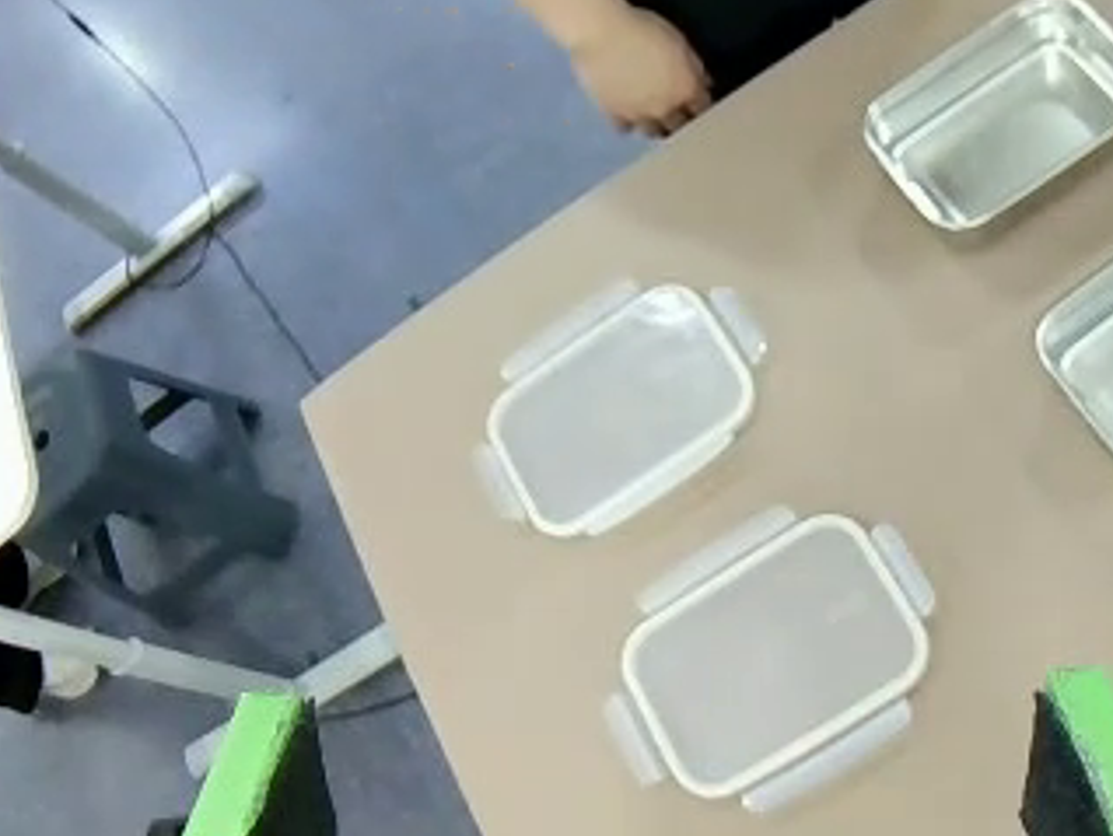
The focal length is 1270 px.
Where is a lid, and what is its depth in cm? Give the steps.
Location: (789, 638)
Edge pixels: (646, 722), (910, 557)
Size in pixels = √((910 - 646)² + (722 - 557)²) = 311 px
Physical size ≈ 20.6 cm
Depth = focal length · physical size / size in pixels = 1270 · 20.6 / 311 = 84.1 cm
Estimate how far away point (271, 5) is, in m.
2.561
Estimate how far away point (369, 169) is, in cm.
227.6
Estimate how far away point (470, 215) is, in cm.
215.4
